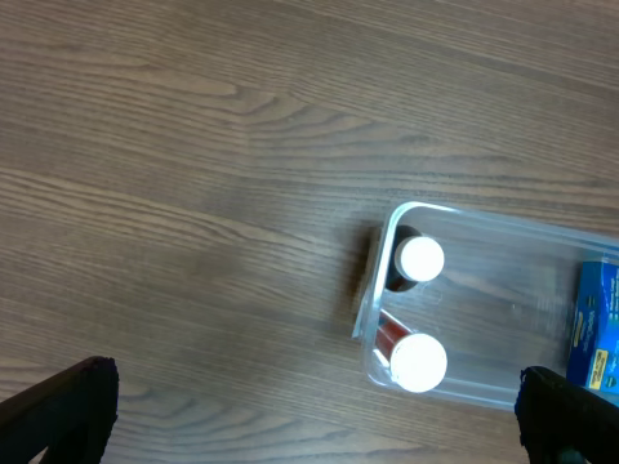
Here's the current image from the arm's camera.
(1) From the fingertips, how far forward (along the gripper axis) is the white cap at (419, 353) in meters? Leave out the unit.
Solution: 0.119
(2) Does the end effector need a leftward or rightward shift to align with the white cap at (419, 353)?
Solution: right
